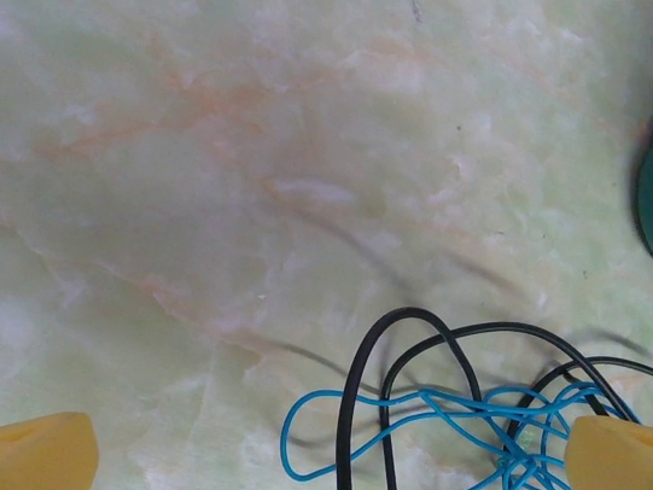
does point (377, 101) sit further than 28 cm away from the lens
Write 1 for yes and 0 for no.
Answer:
0
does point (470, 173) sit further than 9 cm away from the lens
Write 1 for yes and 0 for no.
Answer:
1
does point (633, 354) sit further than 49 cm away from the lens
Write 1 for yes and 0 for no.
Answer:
0
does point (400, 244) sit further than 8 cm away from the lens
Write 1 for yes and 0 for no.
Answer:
1
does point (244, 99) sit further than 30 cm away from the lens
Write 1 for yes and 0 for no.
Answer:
0
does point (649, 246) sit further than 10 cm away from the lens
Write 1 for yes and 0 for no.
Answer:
1
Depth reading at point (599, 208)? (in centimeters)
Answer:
22.1 cm
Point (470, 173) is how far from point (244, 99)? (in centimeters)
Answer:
9.5 cm
